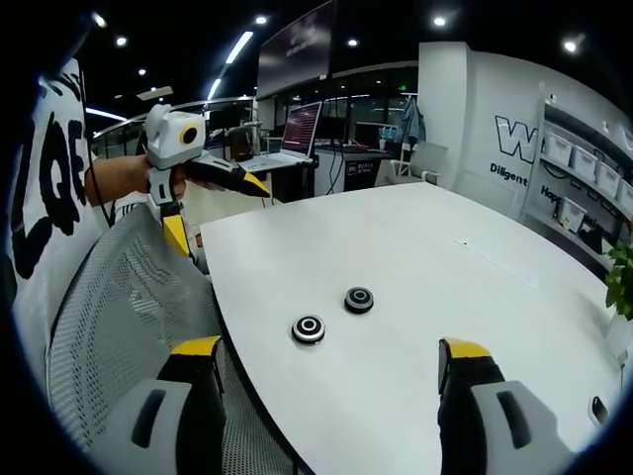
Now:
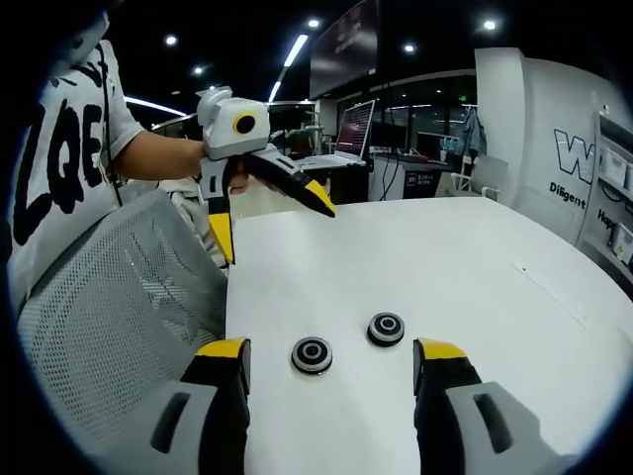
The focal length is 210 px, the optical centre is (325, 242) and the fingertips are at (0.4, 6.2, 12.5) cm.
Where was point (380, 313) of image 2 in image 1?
[352, 288]
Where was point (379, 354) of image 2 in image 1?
[357, 320]
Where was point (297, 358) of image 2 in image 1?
[298, 332]
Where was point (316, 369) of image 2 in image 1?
[314, 339]
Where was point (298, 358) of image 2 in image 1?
[299, 332]
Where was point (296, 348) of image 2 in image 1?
[295, 325]
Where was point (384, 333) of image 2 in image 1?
[358, 303]
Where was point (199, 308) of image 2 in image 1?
[190, 312]
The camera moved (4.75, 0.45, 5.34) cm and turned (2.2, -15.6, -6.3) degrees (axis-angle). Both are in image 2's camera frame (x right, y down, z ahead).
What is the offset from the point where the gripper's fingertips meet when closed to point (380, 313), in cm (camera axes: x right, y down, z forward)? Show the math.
Same point in image 1: (352, 288)
Lens distortion: too large to triangulate
Depth ≈ 24.2 cm
Right of the camera ≈ 6.7 cm
Down from the camera ≈ 8.6 cm
Offset = (right, down, depth) − fingertips = (6.7, 8.6, 24.2) − (0.4, 6.2, 12.5) = (6.3, 2.4, 11.7) cm
Between the fingers? no
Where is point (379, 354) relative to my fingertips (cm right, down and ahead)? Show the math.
Same point in image 1: (357, 320)
Lens distortion: too large to triangulate
Depth ≈ 20.6 cm
Right of the camera ≈ 6.0 cm
Down from the camera ≈ 12.5 cm
Offset = (right, down, depth) − fingertips = (6.0, 12.5, 20.6) − (0.4, 6.2, 12.5) = (5.6, 6.3, 8.1) cm
Between the fingers? no
